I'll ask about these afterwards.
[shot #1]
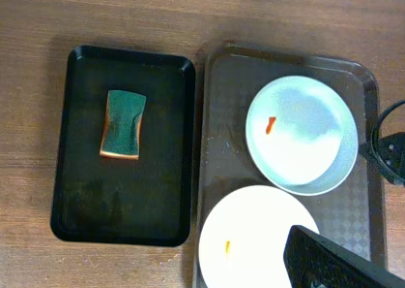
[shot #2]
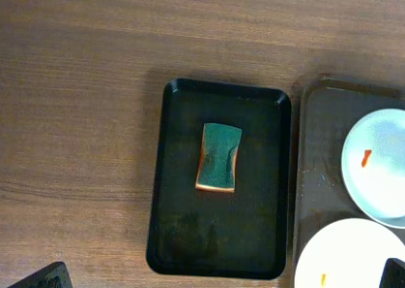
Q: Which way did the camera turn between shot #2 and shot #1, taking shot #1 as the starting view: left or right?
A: Left
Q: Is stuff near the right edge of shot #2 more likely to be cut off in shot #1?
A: No
